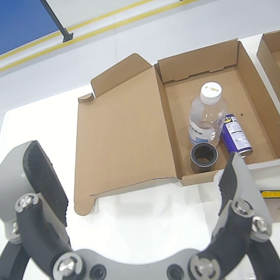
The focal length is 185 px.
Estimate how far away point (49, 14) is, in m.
2.09
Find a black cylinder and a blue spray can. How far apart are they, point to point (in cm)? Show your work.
Black cylinder: at (203, 159), depth ≈ 37.2 cm
Blue spray can: at (236, 134), depth ≈ 37.5 cm
Offset across the image ≈ 8.5 cm
Depth offset = 37.5 − 37.2 = 0.3 cm
Straight-line distance = √(offset across the image² + depth offset²) = √(8.5² + 0.3²) = 8.5 cm
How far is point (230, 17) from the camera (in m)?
1.70
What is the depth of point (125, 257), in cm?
38.1
